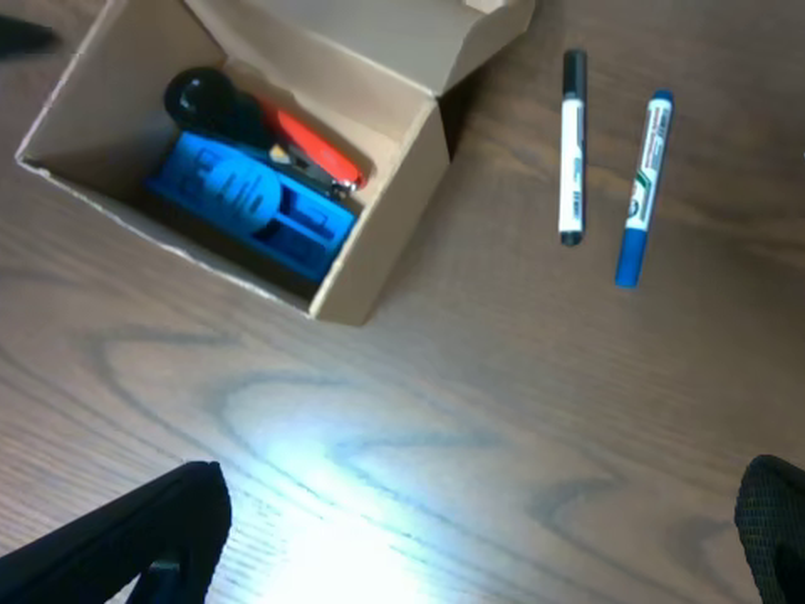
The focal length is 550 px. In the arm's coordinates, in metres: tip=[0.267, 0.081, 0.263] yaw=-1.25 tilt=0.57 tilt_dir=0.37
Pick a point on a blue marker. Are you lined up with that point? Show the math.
Blue marker: at (661, 106)
Going straight down, the gripper lands at: (489, 407)
Error right in the picture: about 0.118 m
Error up in the picture: about 0.205 m
Picture right, in the arm's axes = (cos(yaw), sin(yaw)) = (cos(-1.25), sin(-1.25)) = (0.315, -0.949)
Picture up, in the arm's axes = (-sin(yaw), cos(yaw)) = (0.949, 0.315)
Move = error right * picture right + error up * picture up = 0.118 * (0.315, -0.949) + 0.205 * (0.949, 0.315) = (0.232, -0.047) m
Target = tip + move = (0.267, 0.081) + (0.232, -0.047) = (0.499, 0.034) m
Length of the move = sqrt(0.232^2 + (-0.047)^2) = 0.237 m
Lined up (within 0.02 m)? 0.237 >= 0.02, so no
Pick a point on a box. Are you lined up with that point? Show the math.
Box: at (353, 61)
Going straight down, the gripper lands at: (489, 407)
Error right in the picture: about -0.074 m
Error up in the picture: about 0.191 m
Picture right, in the arm's axes = (cos(yaw), sin(yaw)) = (cos(-1.25), sin(-1.25)) = (0.315, -0.949)
Picture up, in the arm's axes = (-sin(yaw), cos(yaw)) = (0.949, 0.315)
Move = error right * picture right + error up * picture up = -0.074 * (0.315, -0.949) + 0.191 * (0.949, 0.315) = (0.158, 0.130) m
Target = tip + move = (0.267, 0.081) + (0.158, 0.130) = (0.425, 0.211) m
Length of the move = sqrt(0.158^2 + 0.130^2) = 0.205 m
Lined up (within 0.02 m)? 0.205 >= 0.02, so no
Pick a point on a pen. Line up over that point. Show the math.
Pen: at (572, 158)
Going straight down, the gripper lands at: (489, 407)
Error right in the picture: about 0.056 m
Error up in the picture: about 0.168 m
Picture right, in the arm's axes = (cos(yaw), sin(yaw)) = (cos(-1.25), sin(-1.25)) = (0.315, -0.949)
Picture up, in the arm's axes = (-sin(yaw), cos(yaw)) = (0.949, 0.315)
Move = error right * picture right + error up * picture up = 0.056 * (0.315, -0.949) + 0.168 * (0.949, 0.315) = (0.177, 0.000) m
Target = tip + move = (0.267, 0.081) + (0.177, 0.000) = (0.444, 0.081) m
Length of the move = sqrt(0.177^2 + 0.000^2) = 0.177 m
Lined up before moving (within 0.02 m)? 0.177 >= 0.02, so no
